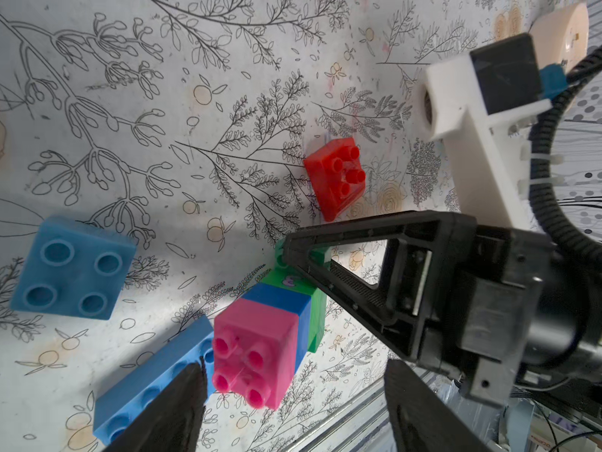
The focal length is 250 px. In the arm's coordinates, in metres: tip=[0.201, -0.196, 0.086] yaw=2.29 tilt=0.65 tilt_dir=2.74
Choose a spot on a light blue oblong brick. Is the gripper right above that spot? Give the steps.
Light blue oblong brick: pixel (155, 383)
Where the gripper would land: (281, 361)
Offset right in the image ≈ -0.041 m
Offset up in the image ≈ -0.027 m
Image right, in the arm's axes = (cos(yaw), sin(yaw)) = (cos(2.29), sin(2.29)) = (-0.659, 0.752)
Image up, in the arm's axes = (-sin(yaw), cos(yaw)) = (-0.752, -0.659)
Move = offset right * image right + offset up * image up = -0.041 * (-0.659, 0.752) + (-0.027) * (-0.752, -0.659) = (0.047, -0.013) m
New position = tip + move = (0.201, -0.196) + (0.047, -0.013) = (0.248, -0.209) m
Distance to move = sqrt(0.047^2 + (-0.013)^2) = 0.049 m
Lined up (within 0.02 m)? 0.049 >= 0.02, so no
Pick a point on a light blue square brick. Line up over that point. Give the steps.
Light blue square brick: pixel (73, 270)
Where the gripper would land: (281, 361)
Offset right in the image ≈ -0.064 m
Offset up in the image ≈ 0.033 m
Image right, in the arm's axes = (cos(yaw), sin(yaw)) = (cos(2.29), sin(2.29)) = (-0.659, 0.752)
Image up, in the arm's axes = (-sin(yaw), cos(yaw)) = (-0.752, -0.659)
Move = offset right * image right + offset up * image up = -0.064 * (-0.659, 0.752) + 0.033 * (-0.752, -0.659) = (0.017, -0.070) m
New position = tip + move = (0.201, -0.196) + (0.017, -0.070) = (0.218, -0.266) m
Distance to move = sqrt(0.017^2 + (-0.070)^2) = 0.072 m
Lined up before the move (within 0.02 m)? 0.072 >= 0.02, so no
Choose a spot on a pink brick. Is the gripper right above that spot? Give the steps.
Pink brick: pixel (255, 353)
Where the gripper would land: (281, 361)
Offset right in the image ≈ -0.007 m
Offset up in the image ≈ 0.001 m
Image right, in the arm's axes = (cos(yaw), sin(yaw)) = (cos(2.29), sin(2.29)) = (-0.659, 0.752)
Image up, in the arm's axes = (-sin(yaw), cos(yaw)) = (-0.752, -0.659)
Move = offset right * image right + offset up * image up = -0.007 * (-0.659, 0.752) + 0.001 * (-0.752, -0.659) = (0.004, -0.006) m
New position = tip + move = (0.201, -0.196) + (0.004, -0.006) = (0.205, -0.202) m
Distance to move = sqrt(0.004^2 + (-0.006)^2) = 0.007 m
Lined up (within 0.02 m)? 0.007 < 0.02, so yes
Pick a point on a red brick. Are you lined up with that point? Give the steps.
Red brick: pixel (336, 176)
Where the gripper would land: (281, 361)
Offset right in the image ≈ 0.075 m
Offset up in the image ≈ 0.066 m
Image right, in the arm's axes = (cos(yaw), sin(yaw)) = (cos(2.29), sin(2.29)) = (-0.659, 0.752)
Image up, in the arm's axes = (-sin(yaw), cos(yaw)) = (-0.752, -0.659)
Move = offset right * image right + offset up * image up = 0.075 * (-0.659, 0.752) + 0.066 * (-0.752, -0.659) = (-0.099, 0.013) m
New position = tip + move = (0.201, -0.196) + (-0.099, 0.013) = (0.102, -0.183) m
Distance to move = sqrt((-0.099)^2 + 0.013^2) = 0.100 m
Lined up (within 0.02 m)? 0.100 >= 0.02, so no
